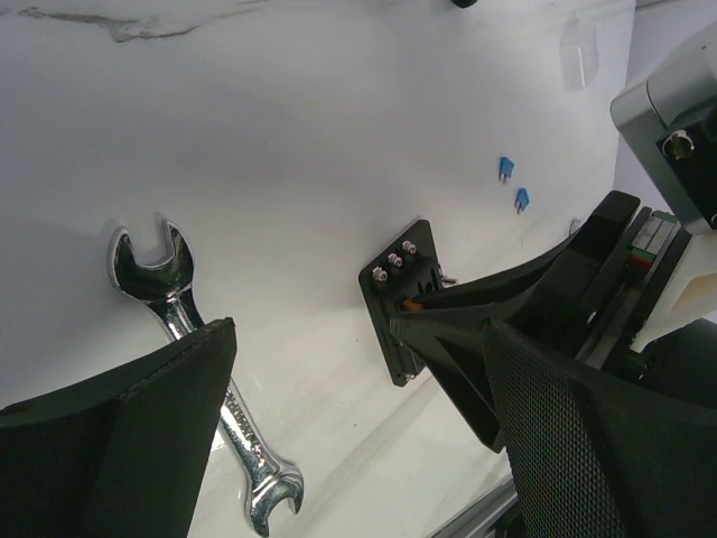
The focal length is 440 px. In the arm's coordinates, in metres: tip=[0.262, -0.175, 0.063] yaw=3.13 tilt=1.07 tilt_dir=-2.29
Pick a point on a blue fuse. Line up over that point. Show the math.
Blue fuse: at (506, 165)
Going straight down, the gripper lands at: (241, 300)
Offset right in the picture ≈ 0.263 m
Offset up in the picture ≈ 0.073 m
Picture right, in the arm's axes = (cos(yaw), sin(yaw)) = (cos(3.13), sin(3.13)) = (-1.000, 0.012)
Picture up, in the arm's axes = (-sin(yaw), cos(yaw)) = (-0.012, -1.000)
Move = offset right × picture right + offset up × picture up = 0.263 × (-1.000, 0.012) + 0.073 × (-0.012, -1.000) = (-0.264, -0.070) m
Goal = tip + move = (0.262, -0.175) + (-0.264, -0.070) = (-0.002, -0.245) m
Length of the move = √((-0.264)² + (-0.070)²) = 0.273 m
Lined up before the move (within 0.02 m)? 0.273 ≥ 0.02, so no
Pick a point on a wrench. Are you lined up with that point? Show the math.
Wrench: at (160, 286)
Going straight down, the gripper lands at: (241, 300)
Offset right in the picture ≈ -0.035 m
Offset up in the picture ≈ 0.011 m
Picture right, in the arm's axes = (cos(yaw), sin(yaw)) = (cos(3.13), sin(3.13)) = (-1.000, 0.012)
Picture up, in the arm's axes = (-sin(yaw), cos(yaw)) = (-0.012, -1.000)
Move = offset right × picture right + offset up × picture up = -0.035 × (-1.000, 0.012) + 0.011 × (-0.012, -1.000) = (0.035, -0.011) m
Goal = tip + move = (0.262, -0.175) + (0.035, -0.011) = (0.297, -0.186) m
Length of the move = √(0.035² + (-0.011)²) = 0.037 m
Lined up (within 0.02 m)? 0.037 ≥ 0.02, so no
